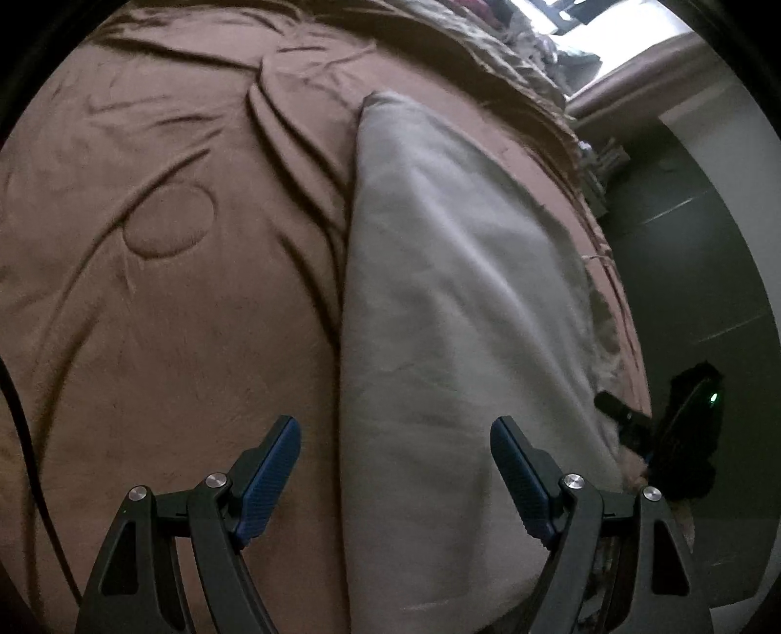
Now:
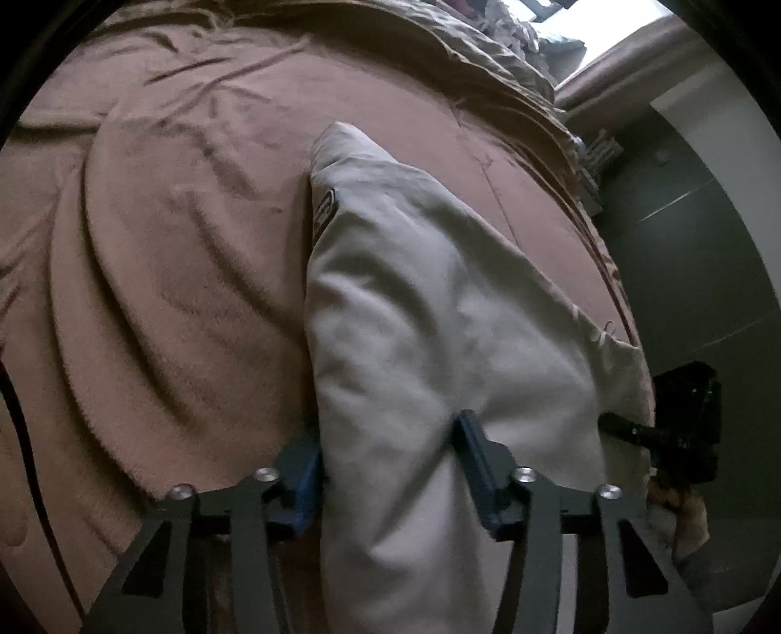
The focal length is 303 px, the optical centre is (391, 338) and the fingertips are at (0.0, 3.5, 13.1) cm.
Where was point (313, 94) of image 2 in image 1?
[389, 86]
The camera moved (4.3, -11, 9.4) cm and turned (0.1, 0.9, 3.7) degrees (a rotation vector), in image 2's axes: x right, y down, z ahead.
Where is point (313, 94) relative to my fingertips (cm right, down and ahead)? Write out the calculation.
Same point in image 1: (389, 86)
Lens distortion: too large to triangulate
Depth: about 19.5 cm
Right of the camera: about -6.9 cm
Down from the camera: about -21.5 cm
From the fingertips = (right, down, depth) - fingertips = (-6.9, -21.5, 19.5) - (0.0, 3.5, 13.1) = (-6.9, -25.0, 6.4) cm
Between the fingers? no
